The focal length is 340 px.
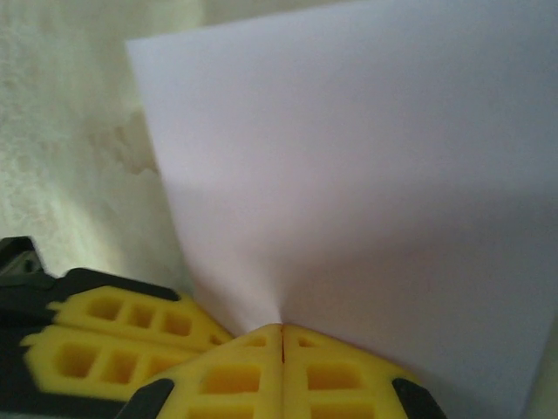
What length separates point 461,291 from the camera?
0.203 ft

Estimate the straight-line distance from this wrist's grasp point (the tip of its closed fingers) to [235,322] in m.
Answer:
0.027

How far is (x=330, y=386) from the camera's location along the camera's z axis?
0.073 meters

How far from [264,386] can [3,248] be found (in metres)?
0.126

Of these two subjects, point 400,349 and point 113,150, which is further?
point 113,150

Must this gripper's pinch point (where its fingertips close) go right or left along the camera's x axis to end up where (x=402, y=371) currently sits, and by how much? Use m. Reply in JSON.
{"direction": "right", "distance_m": 0.024}

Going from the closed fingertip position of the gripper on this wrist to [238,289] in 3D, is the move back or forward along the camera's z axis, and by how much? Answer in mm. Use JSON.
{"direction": "forward", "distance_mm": 18}

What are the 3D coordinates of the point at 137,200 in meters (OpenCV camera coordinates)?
(-0.063, -0.006, 0.152)

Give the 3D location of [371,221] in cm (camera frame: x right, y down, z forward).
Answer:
(2.0, 0.2, 7.2)

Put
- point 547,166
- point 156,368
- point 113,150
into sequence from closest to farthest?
point 547,166
point 156,368
point 113,150

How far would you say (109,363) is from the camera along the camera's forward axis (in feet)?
0.308

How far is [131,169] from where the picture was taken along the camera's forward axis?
5.88 inches

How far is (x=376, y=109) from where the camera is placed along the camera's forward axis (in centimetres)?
6.6

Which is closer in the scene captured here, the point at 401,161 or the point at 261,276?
the point at 401,161

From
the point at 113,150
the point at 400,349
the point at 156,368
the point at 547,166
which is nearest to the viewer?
the point at 547,166

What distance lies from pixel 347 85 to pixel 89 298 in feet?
0.333

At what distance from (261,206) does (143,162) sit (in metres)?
0.070

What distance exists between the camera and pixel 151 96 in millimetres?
125

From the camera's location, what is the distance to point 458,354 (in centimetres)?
6.5

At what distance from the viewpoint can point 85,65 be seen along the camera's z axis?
0.527 ft

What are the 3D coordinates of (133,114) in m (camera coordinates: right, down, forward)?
(-0.059, -0.040, 0.137)

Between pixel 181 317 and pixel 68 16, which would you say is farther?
pixel 68 16

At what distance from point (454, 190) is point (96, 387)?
0.095m

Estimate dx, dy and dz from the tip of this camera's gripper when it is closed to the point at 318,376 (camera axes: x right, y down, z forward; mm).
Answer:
(8, -1, -22)

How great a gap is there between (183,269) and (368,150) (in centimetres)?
9.3

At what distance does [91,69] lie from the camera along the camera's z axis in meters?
0.156

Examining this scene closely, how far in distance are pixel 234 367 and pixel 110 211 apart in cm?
13.6
